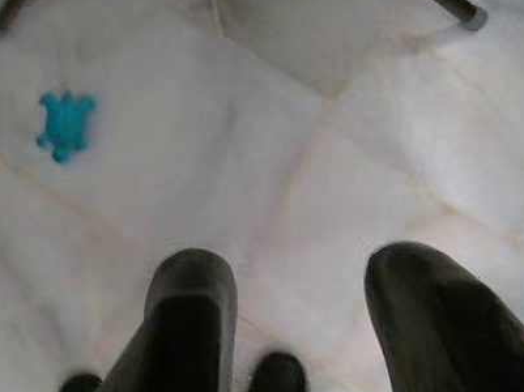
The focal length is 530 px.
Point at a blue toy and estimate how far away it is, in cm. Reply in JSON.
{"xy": [65, 126], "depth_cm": 66.4}
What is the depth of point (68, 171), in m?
0.676
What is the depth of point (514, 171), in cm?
64.2
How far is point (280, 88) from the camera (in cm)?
66.9
